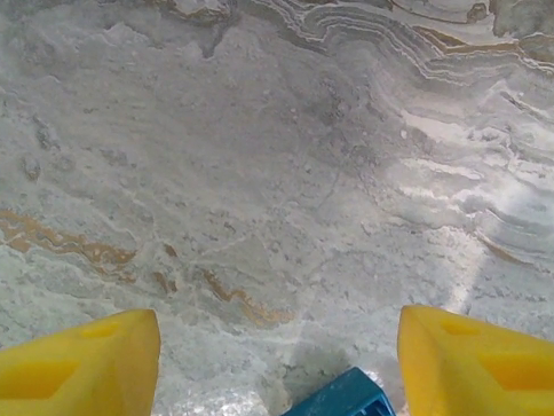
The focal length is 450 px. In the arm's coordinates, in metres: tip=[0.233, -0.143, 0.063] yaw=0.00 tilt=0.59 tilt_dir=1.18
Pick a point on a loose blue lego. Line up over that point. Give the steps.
Loose blue lego: pixel (339, 413)
Spot straight below the gripper: (235, 288)
Gap right in the image ≈ 0.027 m
Gap up in the image ≈ -0.033 m
Image right, in the arm's axes = (cos(yaw), sin(yaw)) = (cos(0.00), sin(0.00)) = (1.000, 0.000)
Image up, in the arm's axes = (-sin(yaw), cos(yaw)) = (0.000, 1.000)
Move = gap right × image right + gap up × image up = 0.027 × (1.000, 0.000) + (-0.033) × (0.000, 1.000) = (0.027, -0.033) m
Target = tip + move = (0.233, -0.143) + (0.027, -0.033) = (0.260, -0.176) m
Distance to move = √(0.027² + (-0.033)²) = 0.043 m
Already lined up (within 0.02 m)? 0.043 ≥ 0.02, so no
